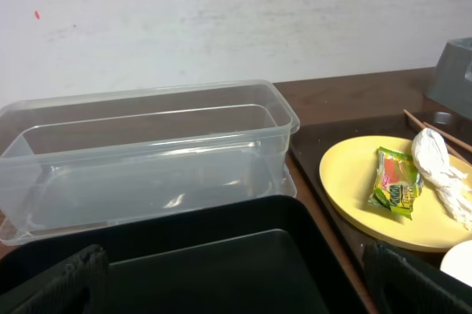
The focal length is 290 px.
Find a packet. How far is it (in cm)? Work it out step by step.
Pixel: (397, 180)
Opposite edges: (376, 177), (421, 189)
Size in pixels = sqrt((421 - 376)^2 + (189 - 177)^2) = 47 px
Real size: about 5.2 cm
Distance = focal length * real size / size in pixels = 290 * 5.2 / 47 = 32.1 cm
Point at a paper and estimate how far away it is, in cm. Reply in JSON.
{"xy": [446, 175], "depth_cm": 31.8}
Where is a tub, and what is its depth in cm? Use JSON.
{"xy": [136, 100], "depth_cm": 36.0}
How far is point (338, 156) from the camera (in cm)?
36.9
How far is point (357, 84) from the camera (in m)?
0.60
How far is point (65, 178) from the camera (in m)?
0.26
